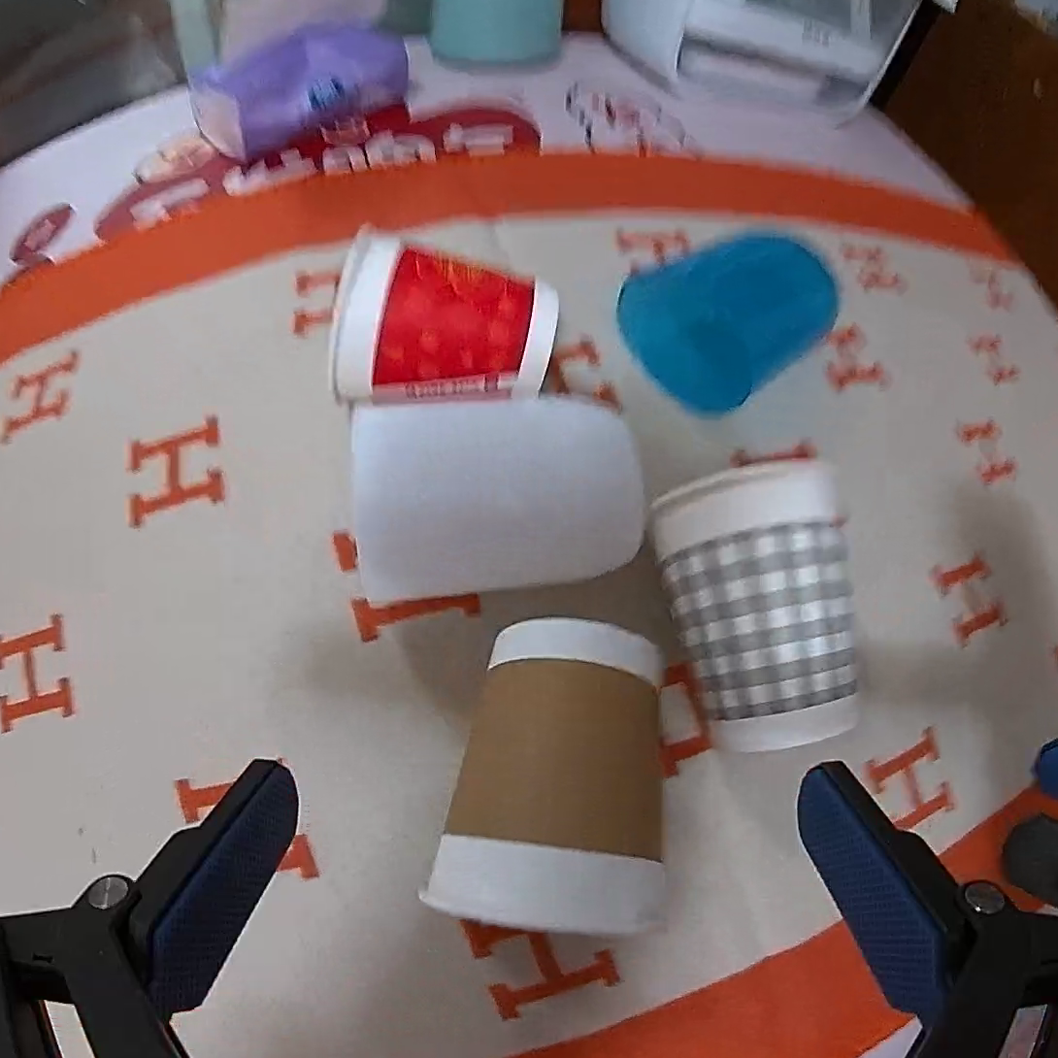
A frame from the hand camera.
Imagine showing someone this image flipped left-to-right; which object would they see farther right, the grey checked paper cup at (x=750, y=546) or the white plastic cup at (x=465, y=494)? Format: JSON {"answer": "the white plastic cup"}
For a person facing the camera, which one is on their right, the white plastic cup at (x=465, y=494) or the grey checked paper cup at (x=750, y=546)? Format: JSON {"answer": "the white plastic cup"}
